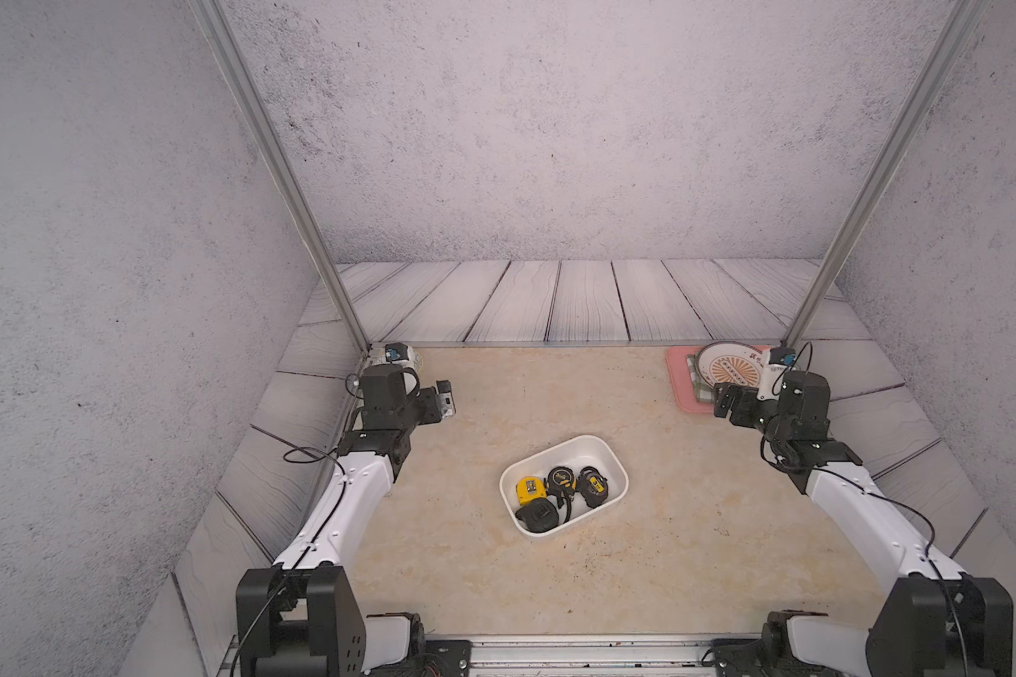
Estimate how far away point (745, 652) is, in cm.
75.3
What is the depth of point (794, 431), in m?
0.643
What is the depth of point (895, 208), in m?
0.897
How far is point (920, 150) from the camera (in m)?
0.834
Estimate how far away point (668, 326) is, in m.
1.238
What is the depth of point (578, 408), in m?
1.109
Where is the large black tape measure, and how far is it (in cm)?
(540, 514), 87.9 cm
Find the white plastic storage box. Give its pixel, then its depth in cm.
(588, 451), 96.8 cm
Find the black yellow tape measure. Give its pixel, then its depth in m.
(593, 488), 0.918 m
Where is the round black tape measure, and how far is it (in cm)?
(561, 482), 93.0 cm
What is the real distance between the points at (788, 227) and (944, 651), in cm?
86.4
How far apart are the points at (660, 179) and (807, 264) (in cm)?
44.2
